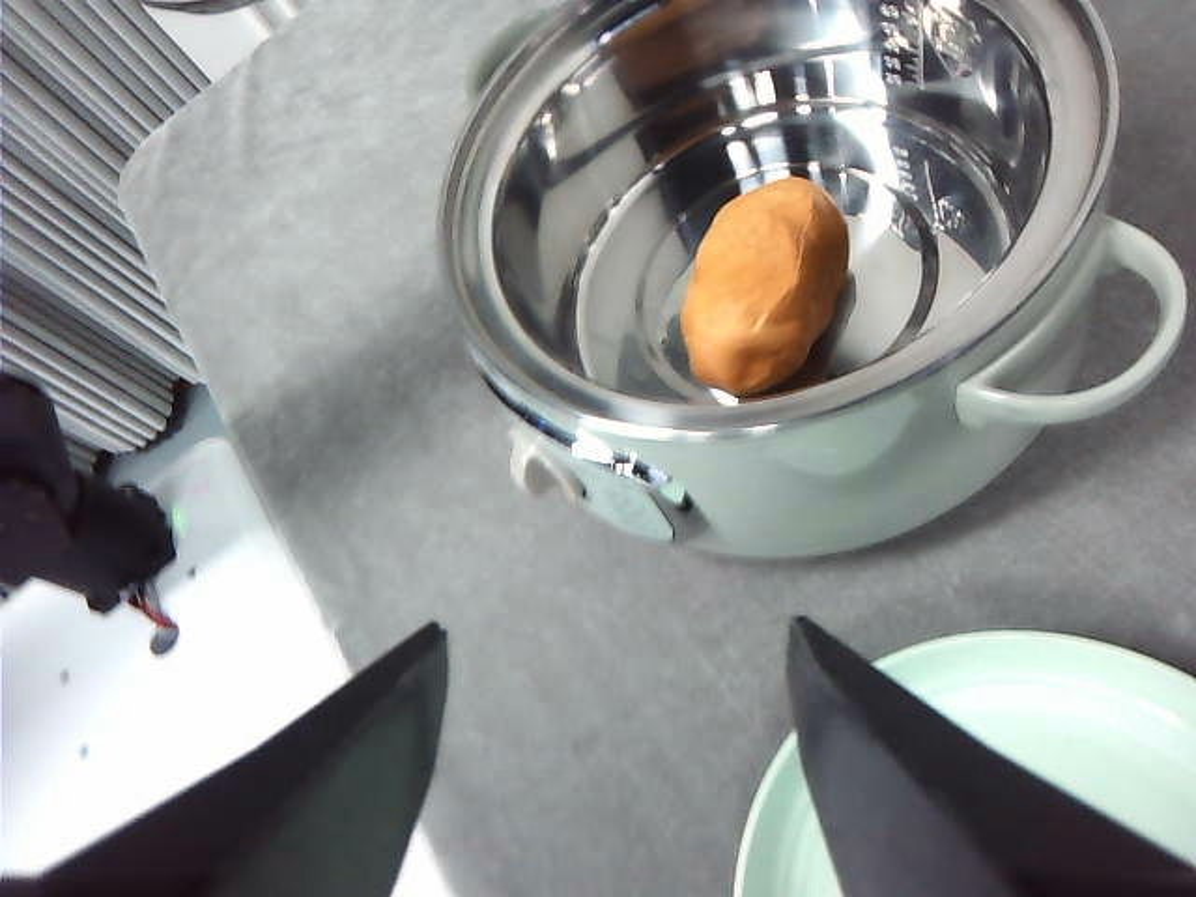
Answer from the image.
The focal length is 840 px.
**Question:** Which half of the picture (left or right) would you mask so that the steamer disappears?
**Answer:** Right

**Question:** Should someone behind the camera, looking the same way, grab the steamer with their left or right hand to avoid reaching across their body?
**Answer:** Right

